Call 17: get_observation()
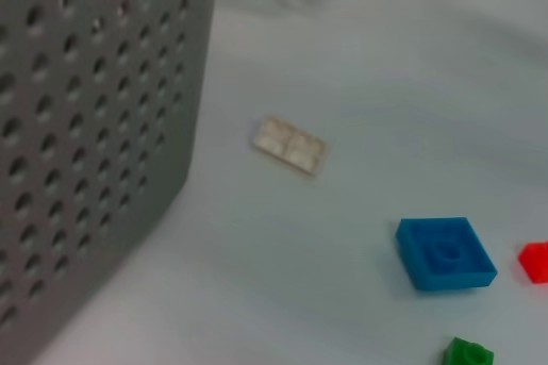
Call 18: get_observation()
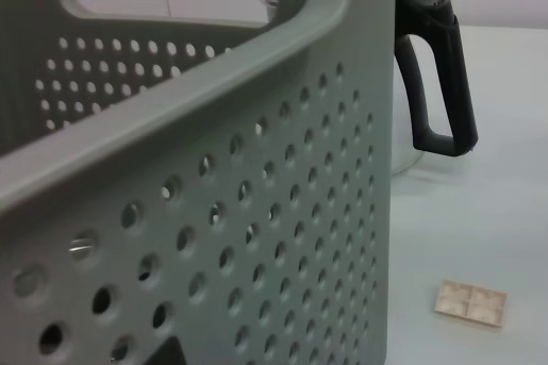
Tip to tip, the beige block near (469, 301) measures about 3.2 cm.
